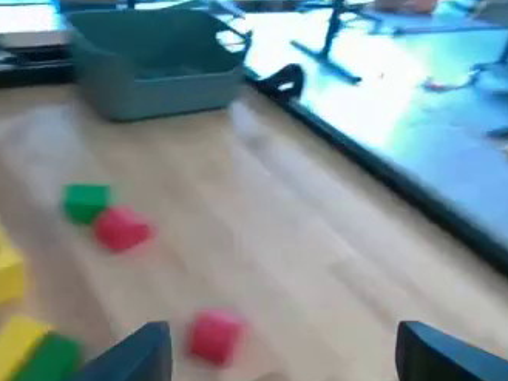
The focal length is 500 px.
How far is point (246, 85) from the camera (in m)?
0.693
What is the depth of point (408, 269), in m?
0.436
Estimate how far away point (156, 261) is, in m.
0.395
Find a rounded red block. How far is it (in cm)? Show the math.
Location: (218, 324)
Endpoints: (203, 359), (226, 310)
Span in pixels = sqrt((226 - 203)**2 + (359 - 310)**2) = 54 px
True span ~ 3.5 cm
Depth = focal length * true span / span in pixels = 500 * 3.5 / 54 = 32.4 cm
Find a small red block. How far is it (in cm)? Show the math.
Location: (121, 229)
Endpoints: (97, 240), (140, 216)
Span in pixels = sqrt((140 - 97)**2 + (240 - 216)**2) = 49 px
True span ~ 3.9 cm
Depth = focal length * true span / span in pixels = 500 * 3.9 / 49 = 39.8 cm
